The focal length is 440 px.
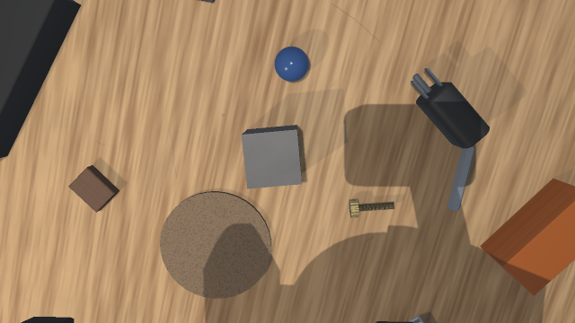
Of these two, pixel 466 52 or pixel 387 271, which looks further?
pixel 387 271

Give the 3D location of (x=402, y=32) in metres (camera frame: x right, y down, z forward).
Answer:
(0.086, -0.097, 0.333)

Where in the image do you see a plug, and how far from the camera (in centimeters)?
[450,111], 30.4 centimeters

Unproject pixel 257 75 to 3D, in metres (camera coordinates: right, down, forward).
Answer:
(-0.023, -0.066, 0.340)

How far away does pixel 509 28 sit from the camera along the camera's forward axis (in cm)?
33.1

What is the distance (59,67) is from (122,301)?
0.197 m

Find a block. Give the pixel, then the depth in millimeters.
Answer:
(271, 156), 311 millimeters

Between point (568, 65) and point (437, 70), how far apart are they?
0.098m

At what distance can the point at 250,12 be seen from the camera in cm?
33.3

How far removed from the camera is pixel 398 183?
0.352 meters

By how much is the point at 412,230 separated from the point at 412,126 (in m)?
0.084

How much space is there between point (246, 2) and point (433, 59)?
0.483 feet

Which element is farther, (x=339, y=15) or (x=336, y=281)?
(x=336, y=281)

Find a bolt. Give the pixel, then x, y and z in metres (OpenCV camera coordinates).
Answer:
[375,206], at (0.069, 0.035, 0.345)

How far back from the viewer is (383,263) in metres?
0.364

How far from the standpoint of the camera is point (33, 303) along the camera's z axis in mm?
376

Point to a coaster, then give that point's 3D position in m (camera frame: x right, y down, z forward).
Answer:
(216, 244), at (-0.058, 0.067, 0.360)

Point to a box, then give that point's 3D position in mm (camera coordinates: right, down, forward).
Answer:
[537, 238], at (177, 54, 314)

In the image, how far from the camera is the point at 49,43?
1.060 feet

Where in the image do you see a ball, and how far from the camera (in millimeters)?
(291,64), 313 millimeters

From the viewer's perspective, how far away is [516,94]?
33.9 centimetres

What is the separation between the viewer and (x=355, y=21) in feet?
1.090
